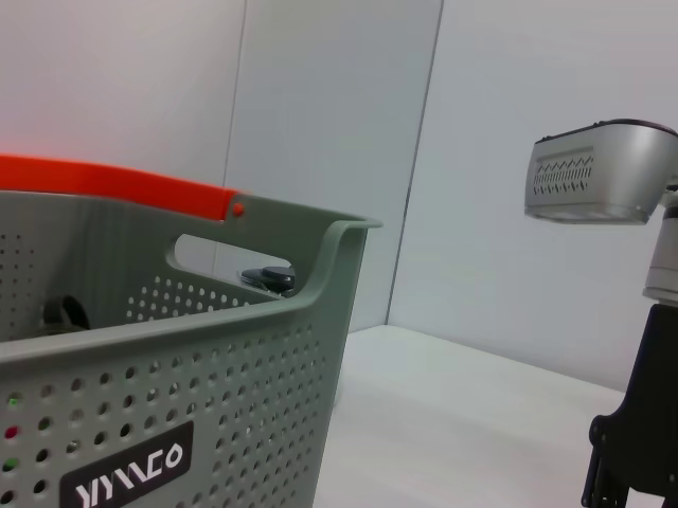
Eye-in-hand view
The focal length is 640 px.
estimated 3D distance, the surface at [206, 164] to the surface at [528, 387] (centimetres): 45.7
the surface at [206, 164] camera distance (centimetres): 58.9
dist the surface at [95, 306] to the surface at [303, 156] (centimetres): 30.6
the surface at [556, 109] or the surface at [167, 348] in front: surface at [167, 348]
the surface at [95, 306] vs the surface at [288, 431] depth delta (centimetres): 16.0
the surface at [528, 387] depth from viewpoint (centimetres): 76.7
